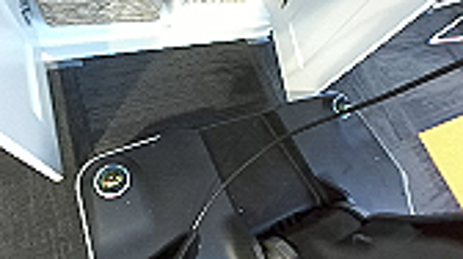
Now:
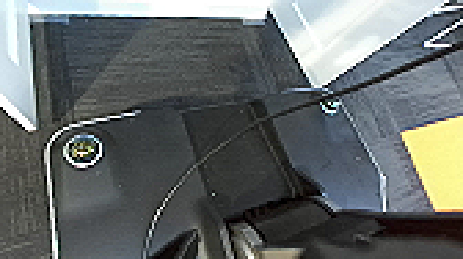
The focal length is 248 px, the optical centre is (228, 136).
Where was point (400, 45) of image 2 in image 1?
[404, 43]
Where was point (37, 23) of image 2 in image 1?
[52, 70]
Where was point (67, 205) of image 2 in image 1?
[102, 237]
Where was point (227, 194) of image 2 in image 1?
[254, 209]
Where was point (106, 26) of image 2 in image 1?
[117, 63]
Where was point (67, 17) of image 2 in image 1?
[80, 60]
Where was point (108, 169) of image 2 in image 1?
[137, 197]
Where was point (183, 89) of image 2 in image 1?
[195, 112]
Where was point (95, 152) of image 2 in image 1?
[122, 182]
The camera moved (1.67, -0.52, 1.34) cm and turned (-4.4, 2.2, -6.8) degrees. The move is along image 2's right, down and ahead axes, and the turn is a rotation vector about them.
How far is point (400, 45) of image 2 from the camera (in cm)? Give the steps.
Same point in image 1: (404, 43)
Lens distortion: small
With the camera's turn undone = (404, 43) rotated by (4.4, -2.2, 6.8) degrees = (406, 45)
Disparity in x = 406 - 400 = 6 px, too small to triangulate
Depth by eye ~ 129.7 cm
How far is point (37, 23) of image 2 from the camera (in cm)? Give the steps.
Same point in image 1: (52, 70)
Lens distortion: small
With the camera's turn undone = (52, 70) rotated by (4.4, -2.2, 6.8) degrees = (43, 25)
Disparity in x = 43 - 37 = 6 px, too small to triangulate
Depth by eye ~ 67.5 cm
